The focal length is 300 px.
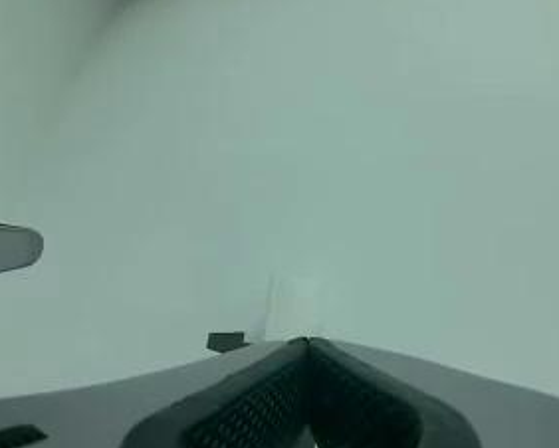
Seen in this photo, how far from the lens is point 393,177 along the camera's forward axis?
44.0cm

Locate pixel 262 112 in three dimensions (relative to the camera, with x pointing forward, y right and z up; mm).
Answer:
(577, -37, 224)

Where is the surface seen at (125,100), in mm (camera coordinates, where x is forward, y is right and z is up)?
(771, -443, 342)

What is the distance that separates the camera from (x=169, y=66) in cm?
75.8

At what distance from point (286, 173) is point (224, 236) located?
0.492 feet

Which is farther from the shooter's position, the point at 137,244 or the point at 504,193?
the point at 137,244

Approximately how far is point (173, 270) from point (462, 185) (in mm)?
495

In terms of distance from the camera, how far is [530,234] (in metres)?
0.34

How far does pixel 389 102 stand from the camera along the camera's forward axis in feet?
1.60

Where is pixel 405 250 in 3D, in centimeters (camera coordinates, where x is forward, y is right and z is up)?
(39.7, 17.6, -4.0)

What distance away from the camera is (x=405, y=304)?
374 mm

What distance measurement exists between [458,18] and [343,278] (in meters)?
0.62

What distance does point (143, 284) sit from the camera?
1.742 feet

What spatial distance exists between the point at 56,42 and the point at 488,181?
4.709ft

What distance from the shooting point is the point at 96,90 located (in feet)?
2.85

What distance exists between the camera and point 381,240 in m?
0.41

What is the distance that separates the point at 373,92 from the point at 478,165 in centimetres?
23.6

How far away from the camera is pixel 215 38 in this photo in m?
0.74

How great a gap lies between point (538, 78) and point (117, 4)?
5.313 feet

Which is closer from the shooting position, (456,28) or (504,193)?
(504,193)
